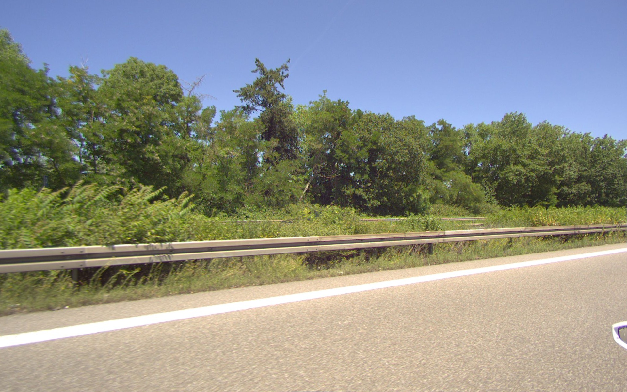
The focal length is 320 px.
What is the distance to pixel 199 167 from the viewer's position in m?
31.7

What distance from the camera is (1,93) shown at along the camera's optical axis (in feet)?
71.9

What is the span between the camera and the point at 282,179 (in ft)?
114

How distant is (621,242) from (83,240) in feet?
56.5

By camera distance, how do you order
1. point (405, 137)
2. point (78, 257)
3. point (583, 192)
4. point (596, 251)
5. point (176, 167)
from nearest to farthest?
point (78, 257) < point (596, 251) < point (176, 167) < point (405, 137) < point (583, 192)

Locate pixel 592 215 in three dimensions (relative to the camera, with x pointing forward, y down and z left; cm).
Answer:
(1418, 71, -1221)

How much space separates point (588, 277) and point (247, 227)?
22.7 feet

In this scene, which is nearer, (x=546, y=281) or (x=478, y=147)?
(x=546, y=281)

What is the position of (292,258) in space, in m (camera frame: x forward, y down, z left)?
(6.49, 1.17, 0.47)

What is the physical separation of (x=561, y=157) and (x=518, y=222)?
53926mm

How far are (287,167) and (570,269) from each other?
29.8 metres

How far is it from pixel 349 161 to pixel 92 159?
27.3m

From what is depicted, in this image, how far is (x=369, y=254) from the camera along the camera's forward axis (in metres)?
8.30

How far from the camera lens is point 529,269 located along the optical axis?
23.2 feet

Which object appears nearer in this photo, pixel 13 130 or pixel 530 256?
pixel 530 256

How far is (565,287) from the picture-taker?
5721 millimetres

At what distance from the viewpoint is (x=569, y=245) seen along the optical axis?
11162mm

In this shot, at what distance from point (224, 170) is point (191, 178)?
5044 mm

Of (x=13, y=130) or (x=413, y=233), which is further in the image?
(x=13, y=130)

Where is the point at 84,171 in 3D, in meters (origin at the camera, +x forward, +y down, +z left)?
(28.18, -2.24, 20.29)

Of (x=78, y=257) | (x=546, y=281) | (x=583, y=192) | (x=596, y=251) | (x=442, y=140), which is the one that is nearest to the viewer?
(x=78, y=257)

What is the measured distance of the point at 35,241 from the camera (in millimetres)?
4950

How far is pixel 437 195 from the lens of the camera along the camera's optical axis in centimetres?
5041
